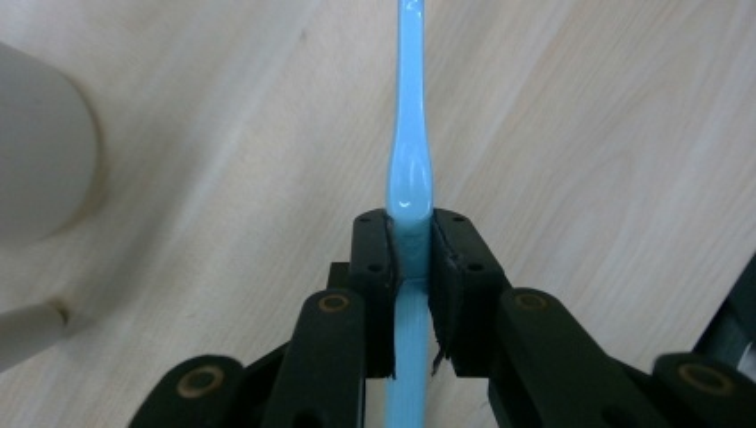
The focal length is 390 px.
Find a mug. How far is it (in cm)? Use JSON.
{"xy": [34, 168], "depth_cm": 11.1}
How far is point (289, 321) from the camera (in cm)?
14.6
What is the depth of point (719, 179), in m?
0.15
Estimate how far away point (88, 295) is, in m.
0.14
